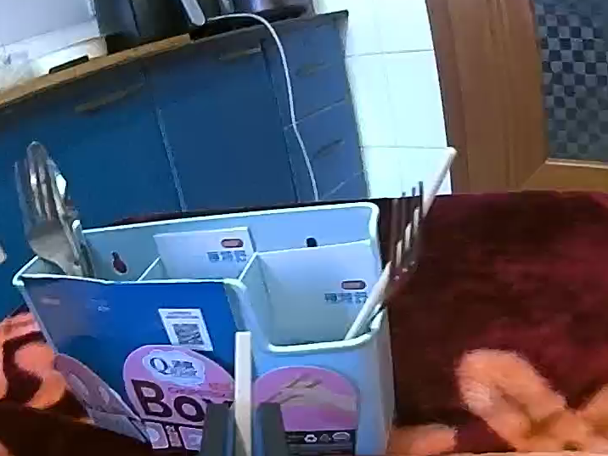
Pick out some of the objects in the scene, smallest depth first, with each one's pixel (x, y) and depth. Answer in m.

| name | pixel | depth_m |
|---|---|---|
| light blue utensil box | [295, 279] | 0.270 |
| metal fork | [47, 234] | 0.294 |
| metal fork | [69, 213] | 0.304 |
| light blue plastic container | [121, 254] | 0.308 |

